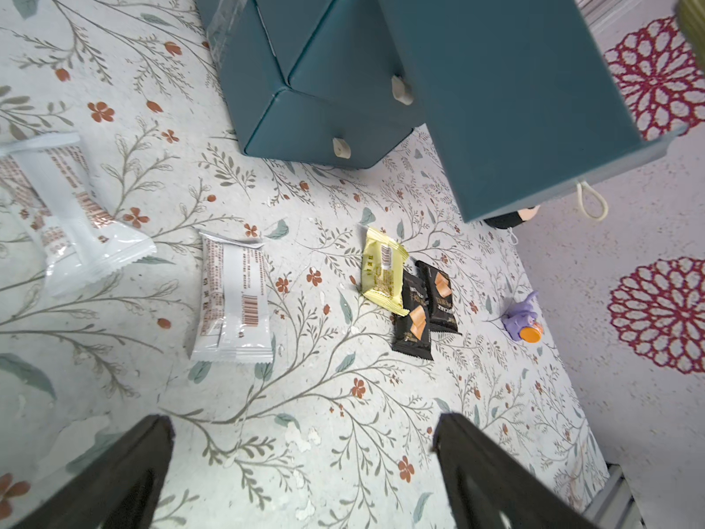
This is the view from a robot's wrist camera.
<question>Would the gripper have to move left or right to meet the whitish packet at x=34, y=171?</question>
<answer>left</answer>
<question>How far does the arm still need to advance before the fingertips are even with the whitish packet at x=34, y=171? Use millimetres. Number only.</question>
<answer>96</answer>
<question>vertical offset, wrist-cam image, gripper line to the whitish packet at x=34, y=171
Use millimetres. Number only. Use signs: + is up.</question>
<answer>58</answer>
